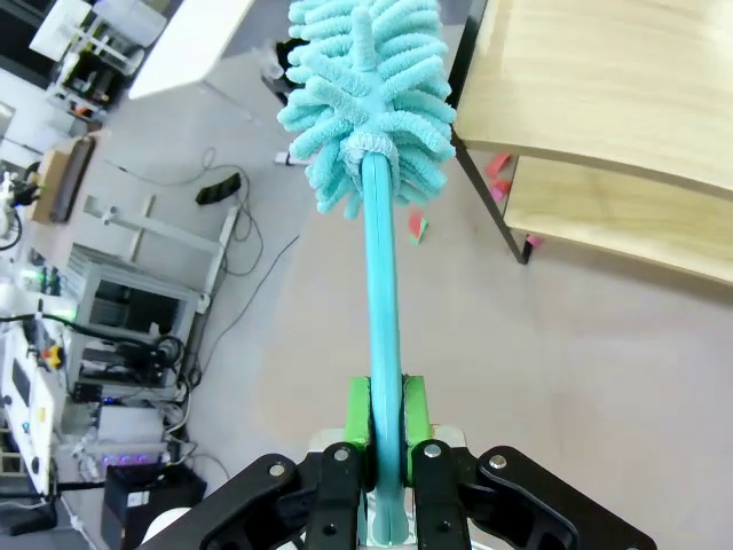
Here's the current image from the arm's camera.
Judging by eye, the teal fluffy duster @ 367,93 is 13.6 cm from the camera.
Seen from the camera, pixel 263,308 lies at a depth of 190.0 cm.
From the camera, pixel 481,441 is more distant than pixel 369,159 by 39.3 cm.
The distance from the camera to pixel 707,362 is 40.1 cm.
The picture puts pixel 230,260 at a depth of 207.8 cm.
